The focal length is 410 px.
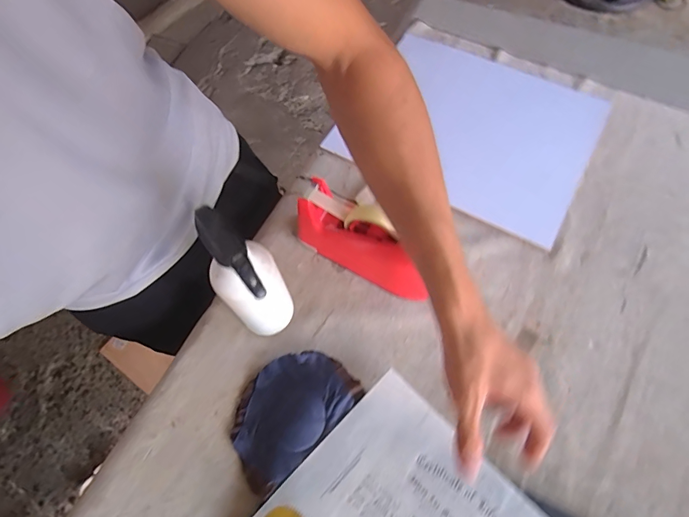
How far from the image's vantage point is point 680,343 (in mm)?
508

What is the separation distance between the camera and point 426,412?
46.3cm

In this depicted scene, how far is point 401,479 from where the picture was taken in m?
0.443

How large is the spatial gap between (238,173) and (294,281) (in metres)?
0.180

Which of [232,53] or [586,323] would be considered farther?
[232,53]

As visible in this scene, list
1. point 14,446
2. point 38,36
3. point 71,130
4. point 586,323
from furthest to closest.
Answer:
point 14,446
point 586,323
point 71,130
point 38,36

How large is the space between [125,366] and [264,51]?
1554 millimetres

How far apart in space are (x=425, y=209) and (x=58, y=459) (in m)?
1.370

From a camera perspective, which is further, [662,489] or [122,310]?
[122,310]

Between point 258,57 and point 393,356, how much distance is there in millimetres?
1894

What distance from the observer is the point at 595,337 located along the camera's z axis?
20.53 inches

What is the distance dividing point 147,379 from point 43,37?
1230 millimetres

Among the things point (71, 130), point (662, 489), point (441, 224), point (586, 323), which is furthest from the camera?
point (586, 323)

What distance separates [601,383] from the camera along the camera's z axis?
1.637 ft

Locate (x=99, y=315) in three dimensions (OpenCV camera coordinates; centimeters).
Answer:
(-33.1, 7.7, 55.0)

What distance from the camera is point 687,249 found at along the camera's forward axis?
56.1 centimetres

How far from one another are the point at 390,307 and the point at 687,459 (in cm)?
37.2

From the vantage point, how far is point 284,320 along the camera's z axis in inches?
20.21

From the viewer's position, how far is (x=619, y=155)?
0.646m

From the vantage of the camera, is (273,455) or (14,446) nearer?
(273,455)

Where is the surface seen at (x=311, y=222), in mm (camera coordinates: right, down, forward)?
(-44, -47, 536)

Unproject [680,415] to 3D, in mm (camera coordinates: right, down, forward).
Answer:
(393, 183, 475)

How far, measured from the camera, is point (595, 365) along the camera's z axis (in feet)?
1.673
